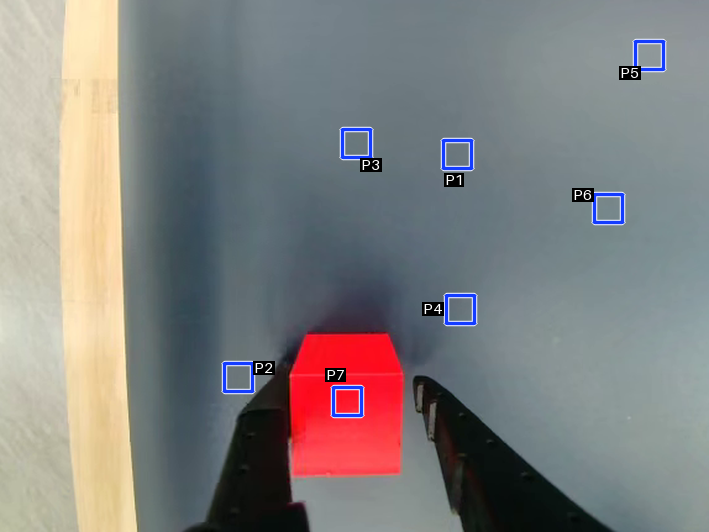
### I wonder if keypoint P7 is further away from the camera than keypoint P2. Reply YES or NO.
NO

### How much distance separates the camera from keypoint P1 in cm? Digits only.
12.6

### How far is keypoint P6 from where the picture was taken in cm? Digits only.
12.8

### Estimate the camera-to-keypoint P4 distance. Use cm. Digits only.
13.2

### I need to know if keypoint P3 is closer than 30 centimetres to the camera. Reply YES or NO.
YES

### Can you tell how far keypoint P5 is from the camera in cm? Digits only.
12.1

